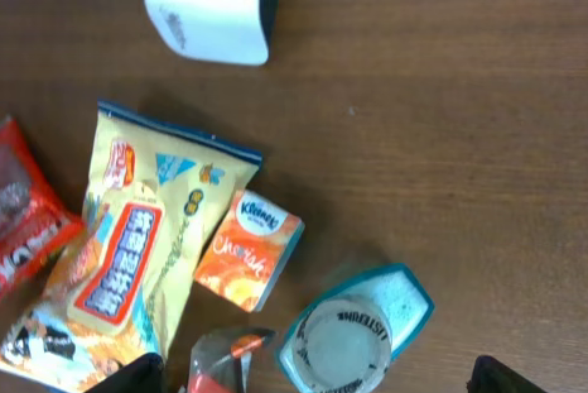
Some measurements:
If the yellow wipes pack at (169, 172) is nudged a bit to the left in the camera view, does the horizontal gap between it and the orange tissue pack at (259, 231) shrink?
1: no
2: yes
1
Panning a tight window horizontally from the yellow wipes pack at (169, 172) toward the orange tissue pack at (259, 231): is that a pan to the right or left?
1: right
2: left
1
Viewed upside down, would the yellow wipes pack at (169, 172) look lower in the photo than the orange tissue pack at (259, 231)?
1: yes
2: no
1
